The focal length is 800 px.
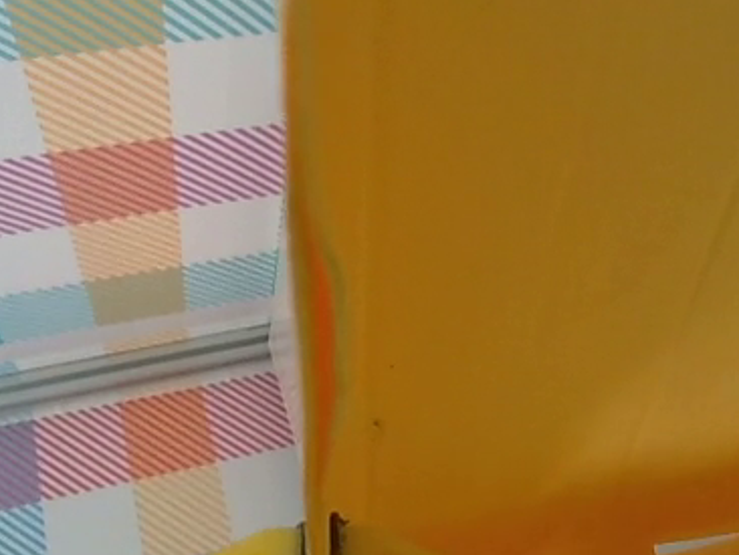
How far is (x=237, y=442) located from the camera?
2.675 feet

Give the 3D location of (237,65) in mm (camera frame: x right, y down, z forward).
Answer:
(-87, -139, 515)

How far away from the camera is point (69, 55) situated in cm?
46.7

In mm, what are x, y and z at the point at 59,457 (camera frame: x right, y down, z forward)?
(-312, 181, 776)

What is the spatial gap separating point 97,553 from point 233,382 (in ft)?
0.718

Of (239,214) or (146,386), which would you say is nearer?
(239,214)

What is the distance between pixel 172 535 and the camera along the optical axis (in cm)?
75.6

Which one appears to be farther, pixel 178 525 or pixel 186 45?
pixel 178 525

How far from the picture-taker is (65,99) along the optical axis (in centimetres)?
49.6

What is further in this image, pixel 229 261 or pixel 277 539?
pixel 229 261

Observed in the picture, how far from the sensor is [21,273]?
0.642 meters

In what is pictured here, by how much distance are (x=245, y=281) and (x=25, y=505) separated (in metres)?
0.307

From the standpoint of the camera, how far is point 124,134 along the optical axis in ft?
1.769

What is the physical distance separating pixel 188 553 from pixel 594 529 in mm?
683

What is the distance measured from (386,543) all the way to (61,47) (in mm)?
451

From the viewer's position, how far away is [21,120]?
50.0 cm

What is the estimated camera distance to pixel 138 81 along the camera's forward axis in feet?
1.649

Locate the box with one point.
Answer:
[622,154]
